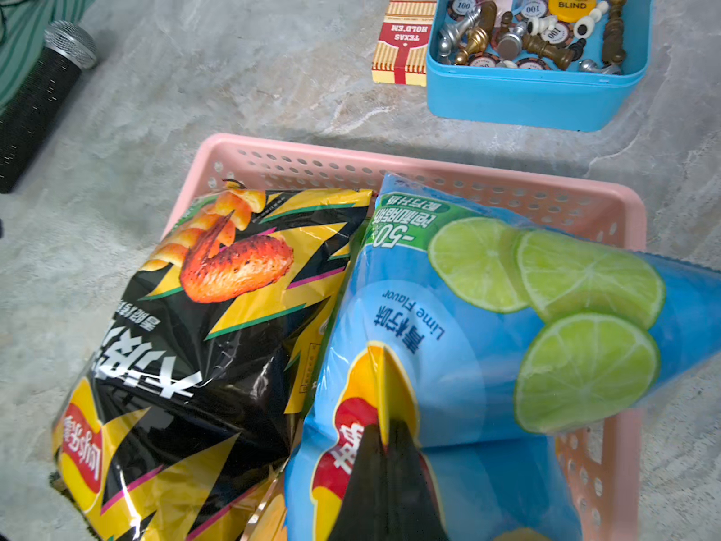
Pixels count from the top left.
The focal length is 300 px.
Say the depth of the black-and-yellow bag @ (222, 327). (Unit: millimeters) No need to be exact. Format: JSON
Answer:
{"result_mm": 159}
Report the depth value at the spot at (88, 309). (Unit: millimeters) No need to be exact. Format: JSON
Answer:
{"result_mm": 353}
Estimate depth: the pink basket @ (409, 164). (Unit: millimeters) No need to be exact. Format: JSON
Answer:
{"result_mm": 225}
Determine whether the spot at (120, 278) or the blue tray @ (536, 98) is closer to the camera. Format: JSON
Answer:
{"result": "blue tray @ (536, 98)"}
Distance from camera: which is greater, the spot at (154, 171) or the spot at (258, 348)? Format: JSON
Answer:
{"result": "spot at (154, 171)"}
What's the distance from my viewpoint to the spot at (29, 306)? (Unit: millimeters) No need to be exact. Format: JSON
Answer:
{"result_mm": 378}
